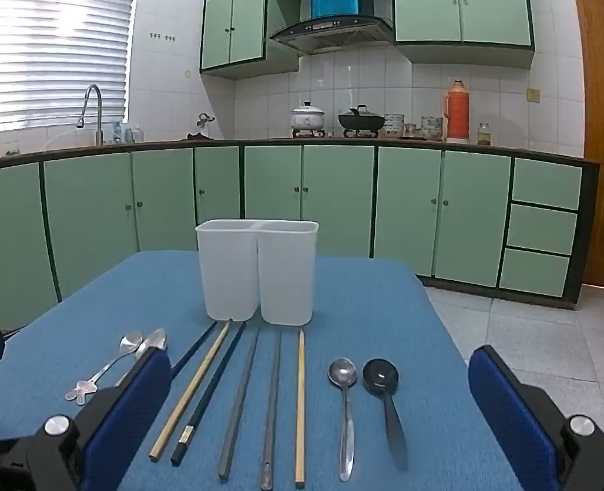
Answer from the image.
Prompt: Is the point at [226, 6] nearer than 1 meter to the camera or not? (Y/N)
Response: N

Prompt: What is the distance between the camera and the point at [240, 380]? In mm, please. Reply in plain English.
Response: Seen from the camera, the point at [240, 380] lies at a depth of 332 millimeters.

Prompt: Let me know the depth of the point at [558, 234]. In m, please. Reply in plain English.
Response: The distance between the lens and the point at [558, 234] is 1.458 meters.

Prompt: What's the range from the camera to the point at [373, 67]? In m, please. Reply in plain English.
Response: The estimated depth of the point at [373, 67] from the camera is 2.256 meters.

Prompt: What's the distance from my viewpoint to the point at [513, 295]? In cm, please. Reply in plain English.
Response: In this image, the depth of the point at [513, 295] is roughly 164.6 centimeters.

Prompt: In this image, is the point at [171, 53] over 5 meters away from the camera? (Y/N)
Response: N

